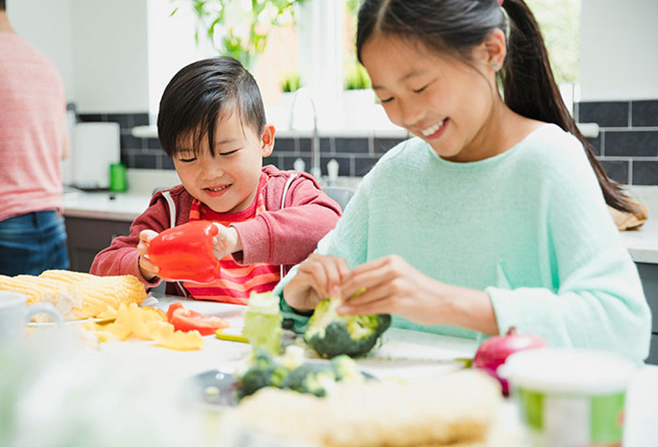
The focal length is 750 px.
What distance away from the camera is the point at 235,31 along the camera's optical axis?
3779 mm

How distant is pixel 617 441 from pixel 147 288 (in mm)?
1124

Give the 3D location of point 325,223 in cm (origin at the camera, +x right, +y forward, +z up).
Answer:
(-1, 167, 0)

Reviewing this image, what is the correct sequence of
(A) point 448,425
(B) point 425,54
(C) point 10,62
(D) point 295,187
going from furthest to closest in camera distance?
1. (C) point 10,62
2. (D) point 295,187
3. (B) point 425,54
4. (A) point 448,425

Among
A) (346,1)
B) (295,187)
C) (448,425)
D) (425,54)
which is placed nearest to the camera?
(448,425)

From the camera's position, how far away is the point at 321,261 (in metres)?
1.16

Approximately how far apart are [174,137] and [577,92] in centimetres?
170

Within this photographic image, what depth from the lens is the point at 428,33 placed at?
1.14m

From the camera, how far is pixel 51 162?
8.71 feet

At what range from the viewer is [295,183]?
6.04 feet

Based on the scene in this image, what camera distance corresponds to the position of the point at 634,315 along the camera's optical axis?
3.43 ft

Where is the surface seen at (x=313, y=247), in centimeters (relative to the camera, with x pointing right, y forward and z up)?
(-3, 164, -5)

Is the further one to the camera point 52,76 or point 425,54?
point 52,76

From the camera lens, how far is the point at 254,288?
171cm

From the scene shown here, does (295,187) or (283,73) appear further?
(283,73)

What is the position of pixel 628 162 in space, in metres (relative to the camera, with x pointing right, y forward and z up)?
(1.05, 2.60, 0.21)

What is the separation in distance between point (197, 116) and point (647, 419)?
43.9 inches

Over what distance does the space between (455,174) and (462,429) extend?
78cm

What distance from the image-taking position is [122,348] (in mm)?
1129

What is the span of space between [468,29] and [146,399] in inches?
33.4

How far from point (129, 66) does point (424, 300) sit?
3256 millimetres

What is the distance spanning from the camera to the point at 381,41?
117cm

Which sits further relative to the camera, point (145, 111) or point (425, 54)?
point (145, 111)
